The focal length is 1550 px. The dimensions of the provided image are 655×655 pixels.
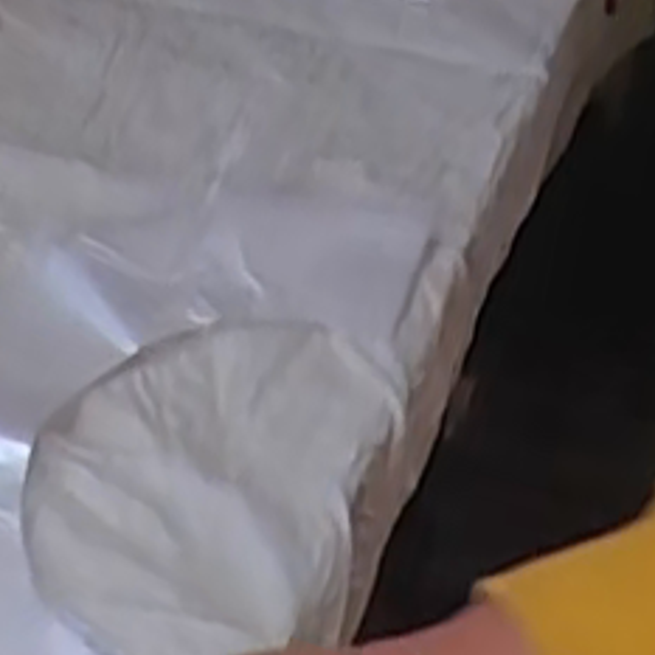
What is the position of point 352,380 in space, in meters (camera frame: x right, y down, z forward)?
(0.009, 0.019, 0.555)

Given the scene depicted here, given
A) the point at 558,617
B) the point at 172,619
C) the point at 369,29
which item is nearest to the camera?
the point at 558,617

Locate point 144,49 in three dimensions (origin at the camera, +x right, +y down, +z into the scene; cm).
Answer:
(-8.0, -12.2, 68.8)

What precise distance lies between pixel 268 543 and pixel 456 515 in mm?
256

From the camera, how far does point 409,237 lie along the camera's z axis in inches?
24.46

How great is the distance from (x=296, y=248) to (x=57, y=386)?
0.372 ft

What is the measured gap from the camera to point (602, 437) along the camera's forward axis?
2.817 ft

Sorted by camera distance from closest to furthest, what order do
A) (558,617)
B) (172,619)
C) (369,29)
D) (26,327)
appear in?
(558,617) → (172,619) → (26,327) → (369,29)

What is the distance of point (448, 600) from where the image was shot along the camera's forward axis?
0.740 m

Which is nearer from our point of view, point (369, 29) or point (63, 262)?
point (63, 262)

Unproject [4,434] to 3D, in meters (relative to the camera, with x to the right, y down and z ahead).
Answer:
(-0.108, 0.036, 0.516)

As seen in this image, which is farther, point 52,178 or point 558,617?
point 52,178

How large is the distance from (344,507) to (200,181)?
168mm

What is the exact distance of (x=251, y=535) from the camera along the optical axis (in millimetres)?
493

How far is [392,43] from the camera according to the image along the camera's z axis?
2.295ft

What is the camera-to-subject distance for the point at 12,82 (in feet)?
2.202

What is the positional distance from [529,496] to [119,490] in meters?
0.296

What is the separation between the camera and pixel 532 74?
2.302 ft

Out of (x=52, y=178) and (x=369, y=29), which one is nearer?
(x=52, y=178)

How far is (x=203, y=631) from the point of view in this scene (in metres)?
0.462

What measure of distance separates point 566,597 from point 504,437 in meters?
0.493

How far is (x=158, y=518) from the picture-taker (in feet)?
1.645

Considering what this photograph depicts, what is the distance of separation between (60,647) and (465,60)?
0.344 meters
